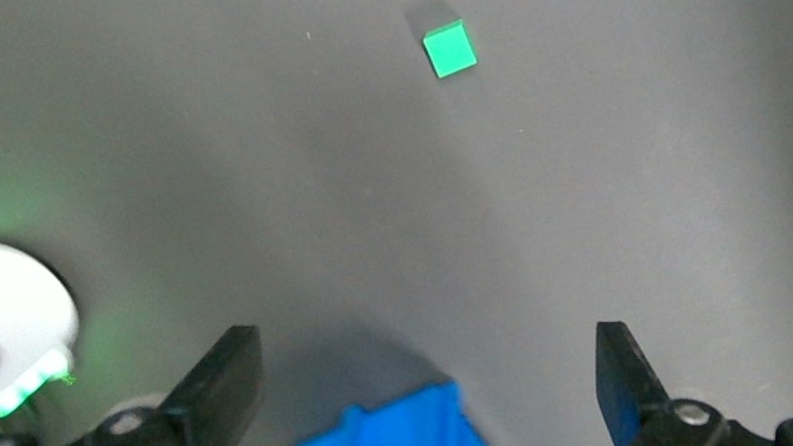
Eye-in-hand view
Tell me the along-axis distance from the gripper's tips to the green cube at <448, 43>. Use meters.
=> 0.354
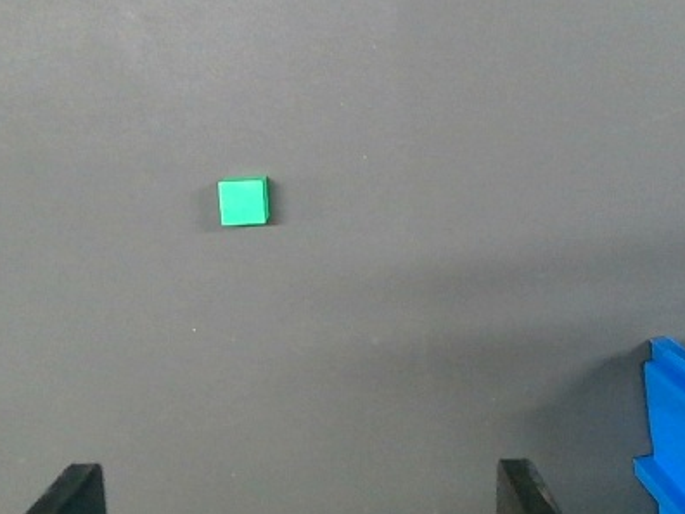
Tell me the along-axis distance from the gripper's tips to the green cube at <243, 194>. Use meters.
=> 0.396
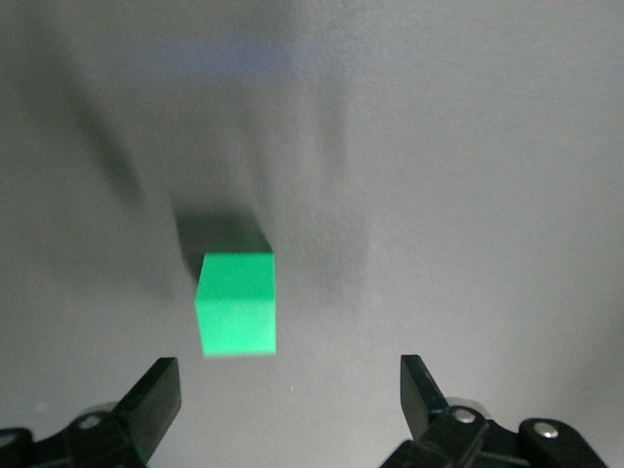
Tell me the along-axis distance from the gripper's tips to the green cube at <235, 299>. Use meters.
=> 0.005
